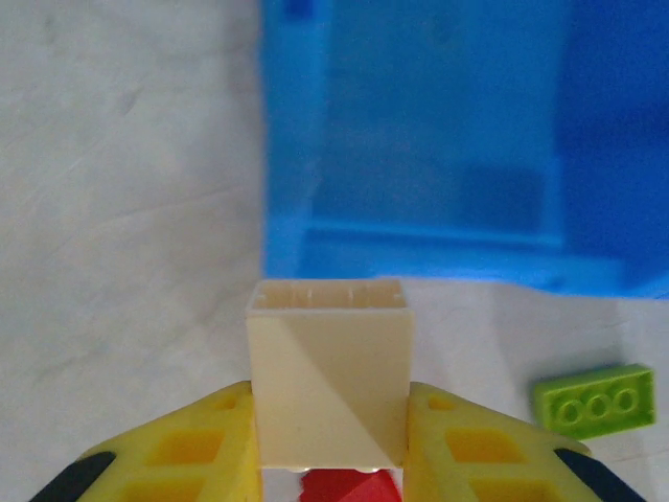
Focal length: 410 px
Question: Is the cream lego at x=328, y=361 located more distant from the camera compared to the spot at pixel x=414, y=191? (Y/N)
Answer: N

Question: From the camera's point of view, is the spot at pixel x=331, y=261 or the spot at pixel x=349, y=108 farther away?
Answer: The spot at pixel x=349, y=108

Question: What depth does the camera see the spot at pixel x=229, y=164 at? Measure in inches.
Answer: 7.4 in

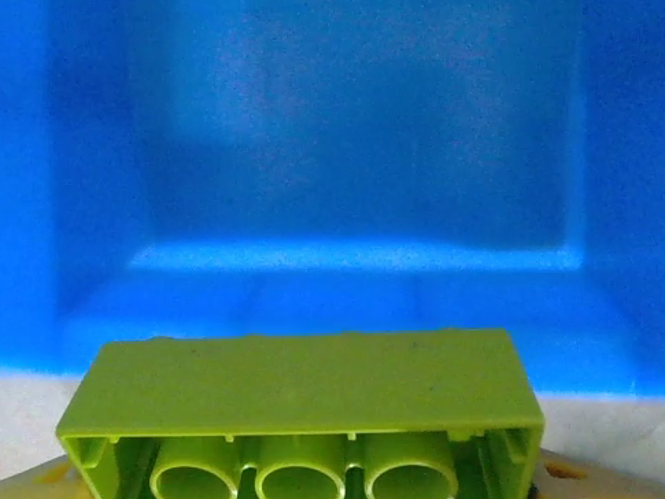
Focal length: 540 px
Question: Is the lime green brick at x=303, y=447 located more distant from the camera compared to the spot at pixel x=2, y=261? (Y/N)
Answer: N

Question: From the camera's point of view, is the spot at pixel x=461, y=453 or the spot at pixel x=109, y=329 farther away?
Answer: The spot at pixel x=109, y=329

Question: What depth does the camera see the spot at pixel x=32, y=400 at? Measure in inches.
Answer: 7.6 in

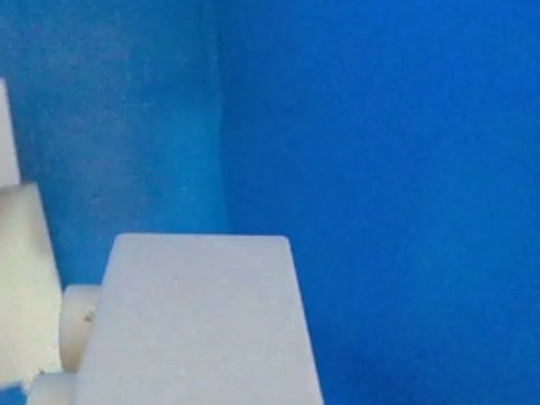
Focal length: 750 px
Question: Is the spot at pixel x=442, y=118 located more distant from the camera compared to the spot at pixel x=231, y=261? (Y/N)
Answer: Y

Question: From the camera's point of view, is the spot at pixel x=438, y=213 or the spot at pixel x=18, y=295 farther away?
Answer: The spot at pixel x=18, y=295

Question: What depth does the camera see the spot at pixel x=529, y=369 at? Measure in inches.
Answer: 3.7 in

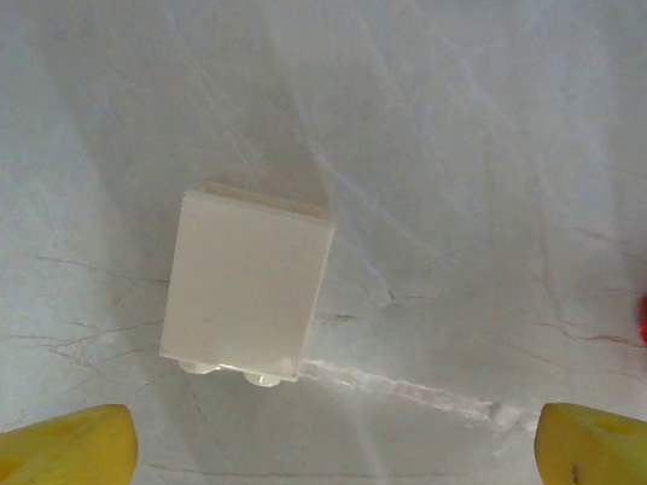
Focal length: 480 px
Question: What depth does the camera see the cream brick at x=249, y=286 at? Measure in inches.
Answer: 4.0 in

